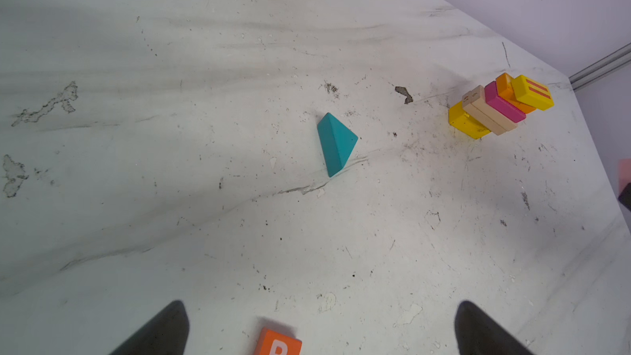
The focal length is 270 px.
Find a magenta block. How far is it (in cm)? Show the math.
Position in the image: (495, 102)
Edge pixels: (485, 86), (518, 122)
Size in the image = √((518 - 485)² + (122 - 86)²) = 49 px
Actual size ≈ 6.6 cm
Distance from the camera = focal length × actual size / size in the image = 270 × 6.6 / 49 = 36.4 cm
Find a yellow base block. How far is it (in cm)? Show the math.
Position in the image: (464, 121)
Edge pixels: (450, 108), (480, 137)
Size in the image = √((480 - 450)² + (137 - 108)²) = 42 px
Actual size ≈ 6.3 cm
Distance from the camera = focal length × actual size / size in the image = 270 × 6.3 / 42 = 40.5 cm
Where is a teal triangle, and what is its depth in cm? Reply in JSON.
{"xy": [337, 138], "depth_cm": 26.8}
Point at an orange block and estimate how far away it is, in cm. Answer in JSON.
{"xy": [276, 352], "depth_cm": 19.4}
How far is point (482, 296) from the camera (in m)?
0.316
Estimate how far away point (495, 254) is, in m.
0.351
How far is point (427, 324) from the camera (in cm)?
27.1
